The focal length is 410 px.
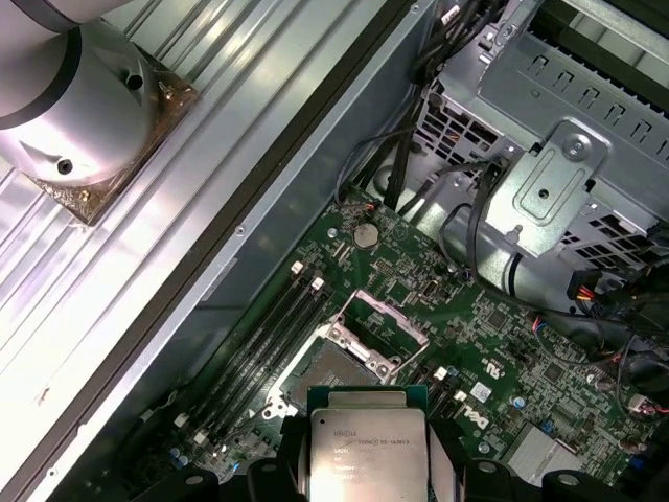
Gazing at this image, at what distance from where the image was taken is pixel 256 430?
1.063 ft

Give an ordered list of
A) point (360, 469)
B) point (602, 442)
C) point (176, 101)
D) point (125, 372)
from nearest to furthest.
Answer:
1. point (360, 469)
2. point (125, 372)
3. point (602, 442)
4. point (176, 101)

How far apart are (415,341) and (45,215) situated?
357mm

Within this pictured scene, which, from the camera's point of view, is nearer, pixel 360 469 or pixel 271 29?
pixel 360 469

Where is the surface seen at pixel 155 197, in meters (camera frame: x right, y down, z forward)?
(-0.166, -0.055, 0.380)

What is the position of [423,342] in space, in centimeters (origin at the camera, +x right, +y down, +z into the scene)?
(5.9, 5.6, 27.2)

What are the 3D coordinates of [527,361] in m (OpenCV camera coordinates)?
(0.151, 0.082, 0.321)

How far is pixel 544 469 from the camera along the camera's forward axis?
0.304 metres

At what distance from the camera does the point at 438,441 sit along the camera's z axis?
12.7 centimetres

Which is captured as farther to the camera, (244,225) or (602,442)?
(602,442)

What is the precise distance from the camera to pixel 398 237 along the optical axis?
0.338 m

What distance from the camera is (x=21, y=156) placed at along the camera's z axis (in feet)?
1.075

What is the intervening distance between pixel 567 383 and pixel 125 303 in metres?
0.376

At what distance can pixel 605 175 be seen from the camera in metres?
0.254

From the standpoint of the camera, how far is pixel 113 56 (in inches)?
13.20

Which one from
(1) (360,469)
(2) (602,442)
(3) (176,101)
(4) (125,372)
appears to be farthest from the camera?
(3) (176,101)

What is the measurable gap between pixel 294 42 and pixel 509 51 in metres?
0.207

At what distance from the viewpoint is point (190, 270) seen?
189 mm

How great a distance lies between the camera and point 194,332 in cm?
26.5

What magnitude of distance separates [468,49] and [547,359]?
0.770 ft

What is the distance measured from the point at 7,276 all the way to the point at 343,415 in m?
0.388

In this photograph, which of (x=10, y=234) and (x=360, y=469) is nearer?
(x=360, y=469)

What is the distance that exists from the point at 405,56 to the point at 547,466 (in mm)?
307
